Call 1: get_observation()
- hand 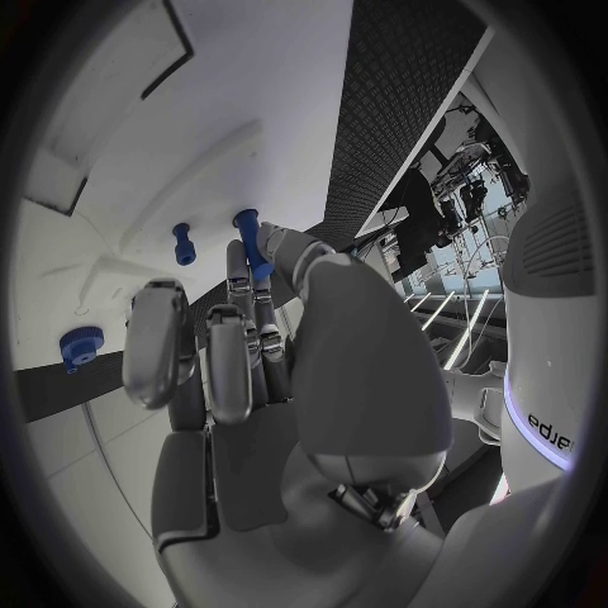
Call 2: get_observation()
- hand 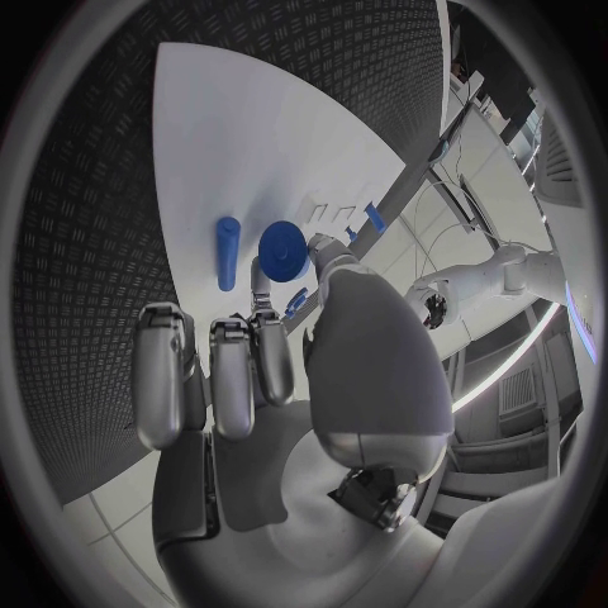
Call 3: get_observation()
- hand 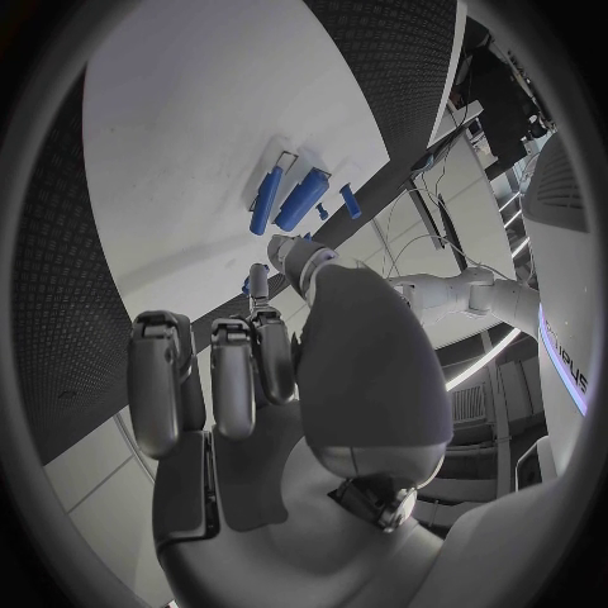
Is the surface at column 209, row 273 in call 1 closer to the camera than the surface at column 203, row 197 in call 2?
No.
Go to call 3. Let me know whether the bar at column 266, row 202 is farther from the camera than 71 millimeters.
Yes.
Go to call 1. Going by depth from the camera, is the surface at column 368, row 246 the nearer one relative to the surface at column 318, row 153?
No.
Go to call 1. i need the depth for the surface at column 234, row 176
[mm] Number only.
89
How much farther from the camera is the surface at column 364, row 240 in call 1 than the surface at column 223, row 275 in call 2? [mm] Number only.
488
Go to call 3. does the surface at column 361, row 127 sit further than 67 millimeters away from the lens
Yes.
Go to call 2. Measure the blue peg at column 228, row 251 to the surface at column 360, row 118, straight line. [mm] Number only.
136
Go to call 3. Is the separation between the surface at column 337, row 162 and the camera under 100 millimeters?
No.
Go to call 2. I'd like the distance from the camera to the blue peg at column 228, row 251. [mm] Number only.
95
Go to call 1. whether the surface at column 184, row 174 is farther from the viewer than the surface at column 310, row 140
No.
